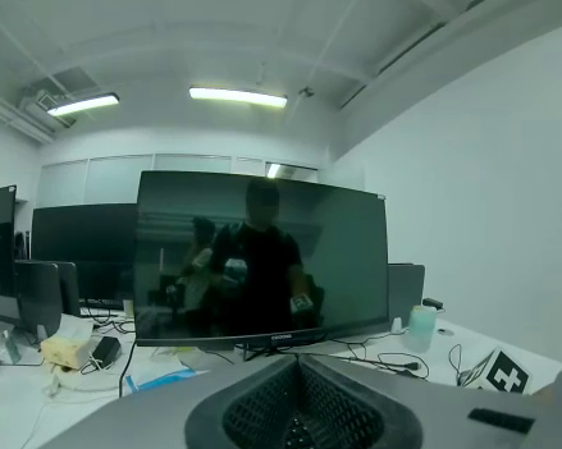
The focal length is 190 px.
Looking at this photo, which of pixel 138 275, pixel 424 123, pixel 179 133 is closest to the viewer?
pixel 138 275

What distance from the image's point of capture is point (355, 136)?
2930 millimetres

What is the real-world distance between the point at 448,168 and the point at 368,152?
4.184 ft

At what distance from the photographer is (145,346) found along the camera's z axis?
1.012ft

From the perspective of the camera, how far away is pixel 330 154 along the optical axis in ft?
11.178

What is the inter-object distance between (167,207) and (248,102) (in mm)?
3438

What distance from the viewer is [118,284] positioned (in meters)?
0.640

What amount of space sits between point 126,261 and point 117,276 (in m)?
0.077

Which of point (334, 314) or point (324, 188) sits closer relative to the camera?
point (334, 314)

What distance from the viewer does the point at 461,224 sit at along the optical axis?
115.8 cm

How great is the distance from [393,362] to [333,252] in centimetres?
36.2

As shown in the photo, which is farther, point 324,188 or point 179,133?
point 179,133

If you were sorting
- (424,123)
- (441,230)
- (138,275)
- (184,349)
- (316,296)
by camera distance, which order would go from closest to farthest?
(138,275), (316,296), (184,349), (441,230), (424,123)

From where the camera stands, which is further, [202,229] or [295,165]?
[295,165]

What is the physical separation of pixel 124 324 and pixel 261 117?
11.155ft

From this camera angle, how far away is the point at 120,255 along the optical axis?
25.92 inches

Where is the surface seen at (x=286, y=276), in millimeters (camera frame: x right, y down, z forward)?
(10, 115, 416)

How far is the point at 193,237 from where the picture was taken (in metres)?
0.387

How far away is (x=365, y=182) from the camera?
2474mm

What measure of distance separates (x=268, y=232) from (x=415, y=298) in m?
0.641

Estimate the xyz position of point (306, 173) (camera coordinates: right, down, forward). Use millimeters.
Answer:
(440, -909, 3414)

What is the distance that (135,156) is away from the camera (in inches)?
108.48

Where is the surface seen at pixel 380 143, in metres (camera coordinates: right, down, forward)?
(1.228, -1.059, 2.246)
